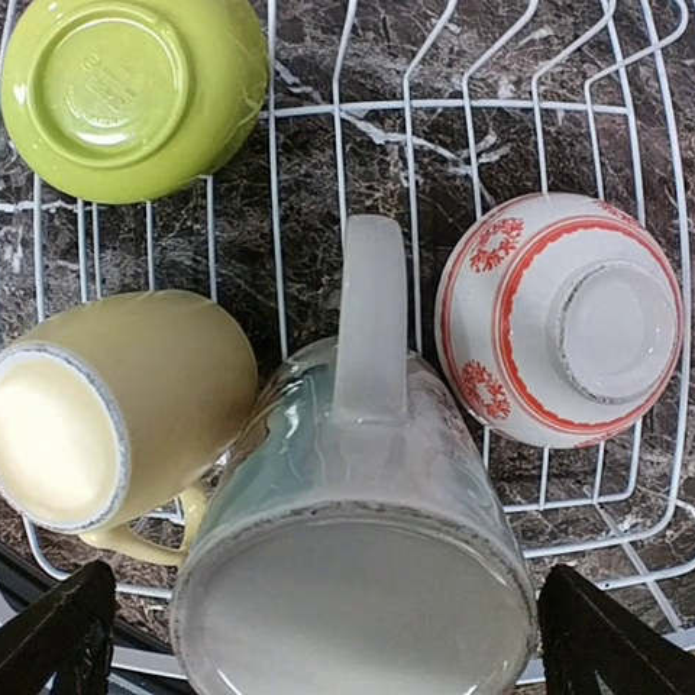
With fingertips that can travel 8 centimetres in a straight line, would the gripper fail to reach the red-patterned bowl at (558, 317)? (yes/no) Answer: Yes
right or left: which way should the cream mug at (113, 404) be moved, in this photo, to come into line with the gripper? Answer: Right
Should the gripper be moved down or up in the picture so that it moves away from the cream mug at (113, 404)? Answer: Down
